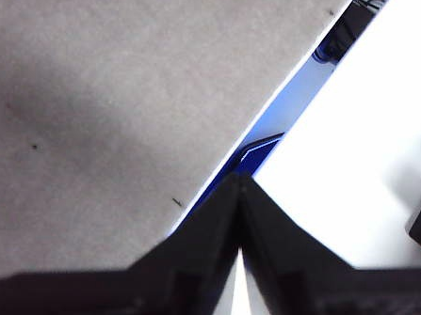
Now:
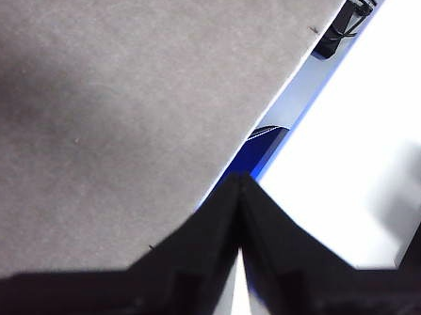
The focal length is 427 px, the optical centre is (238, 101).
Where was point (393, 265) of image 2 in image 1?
[403, 233]
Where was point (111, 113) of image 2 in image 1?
[141, 79]
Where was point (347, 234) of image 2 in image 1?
[358, 199]
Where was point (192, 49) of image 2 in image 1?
[216, 25]
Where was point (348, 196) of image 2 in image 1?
[360, 164]
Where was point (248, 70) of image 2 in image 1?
[267, 47]
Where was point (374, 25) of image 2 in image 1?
[388, 9]
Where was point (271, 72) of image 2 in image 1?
[289, 49]
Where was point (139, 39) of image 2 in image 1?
[168, 14]
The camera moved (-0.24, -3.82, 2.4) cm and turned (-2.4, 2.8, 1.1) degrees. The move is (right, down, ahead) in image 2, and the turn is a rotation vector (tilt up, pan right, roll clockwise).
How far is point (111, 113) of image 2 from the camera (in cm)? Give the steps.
Match in image 1: (141, 79)
Lens distortion: small
Corrected for the turn = (141, 79) rotated by (2.4, -2.8, -1.1) degrees = (118, 63)
Parallax in y = 63 − 113 = -50 px
Pixels from centre = 63 − 101 = -38 px
Depth = (focal length × move down − pixels from centre × move ahead) / parallax = (427 × (-3.82) − (-38) × 2.4) / (-50) = (-1631.14 − (-91.2)) / (-50) = -1539.94 / (-50) = 30.8 cm
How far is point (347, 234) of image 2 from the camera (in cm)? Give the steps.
Match in image 1: (358, 199)
Lens distortion: small
Corrected for the turn = (358, 199) rotated by (2.4, -2.8, -1.1) degrees = (336, 177)
Parallax in y = 177 − 234 = -57 px
Pixels from centre = 177 − 101 = 76 px
Depth = (focal length × move down − pixels from centre × move ahead) / parallax = (427 × (-3.82) − 76 × 2.4) / (-57) = (-1631.14 − 182.4) / (-57) = -1813.54 / (-57) = 31.8 cm
